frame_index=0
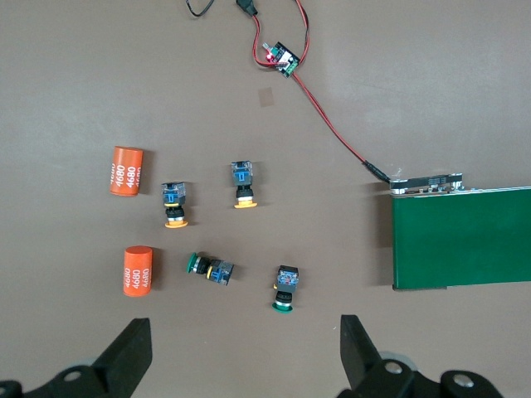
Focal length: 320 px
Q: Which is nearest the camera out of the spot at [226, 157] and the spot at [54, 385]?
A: The spot at [54, 385]
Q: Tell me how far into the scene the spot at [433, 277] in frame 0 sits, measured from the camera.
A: 50.6 centimeters
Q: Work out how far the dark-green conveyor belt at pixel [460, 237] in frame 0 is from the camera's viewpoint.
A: 49.5 centimeters
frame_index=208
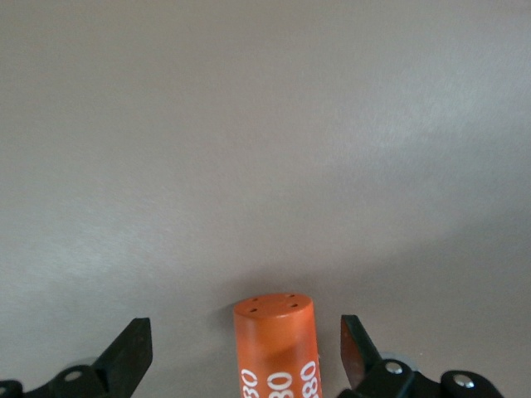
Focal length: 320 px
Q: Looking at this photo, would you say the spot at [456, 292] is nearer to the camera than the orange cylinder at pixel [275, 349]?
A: No
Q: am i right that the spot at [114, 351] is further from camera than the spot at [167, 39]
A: No
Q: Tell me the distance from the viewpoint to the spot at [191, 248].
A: 20.3 centimeters
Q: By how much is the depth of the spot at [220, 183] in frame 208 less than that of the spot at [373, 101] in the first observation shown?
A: 33.0 centimeters
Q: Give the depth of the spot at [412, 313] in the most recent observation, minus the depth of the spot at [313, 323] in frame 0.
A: -40.7 centimeters
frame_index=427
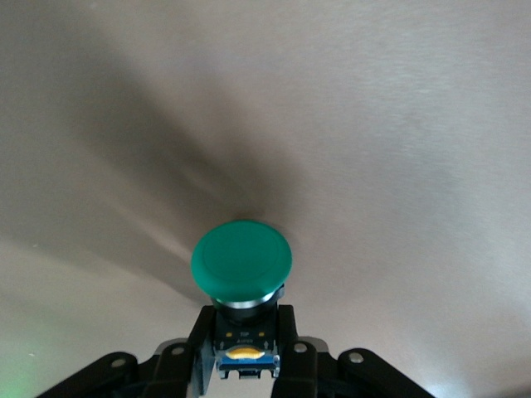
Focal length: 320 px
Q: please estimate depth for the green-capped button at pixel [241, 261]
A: 12.3 centimeters
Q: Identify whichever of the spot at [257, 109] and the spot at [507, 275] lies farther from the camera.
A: The spot at [507, 275]
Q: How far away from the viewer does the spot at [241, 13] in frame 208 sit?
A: 20.7 centimeters
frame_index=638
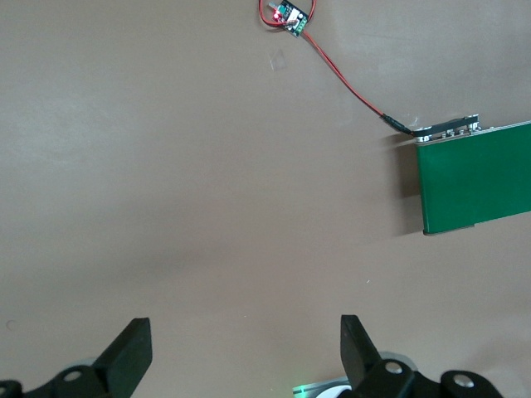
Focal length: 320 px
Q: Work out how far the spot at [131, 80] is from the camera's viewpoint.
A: 51.4 centimeters
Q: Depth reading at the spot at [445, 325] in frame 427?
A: 20.8 centimeters
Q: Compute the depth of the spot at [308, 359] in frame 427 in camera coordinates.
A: 11.0 centimeters
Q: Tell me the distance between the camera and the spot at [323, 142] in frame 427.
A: 11.7 centimeters
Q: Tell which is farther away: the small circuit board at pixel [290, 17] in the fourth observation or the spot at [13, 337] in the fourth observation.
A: The spot at [13, 337] in the fourth observation
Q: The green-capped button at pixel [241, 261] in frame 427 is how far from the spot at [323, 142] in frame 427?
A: 5.4 centimeters
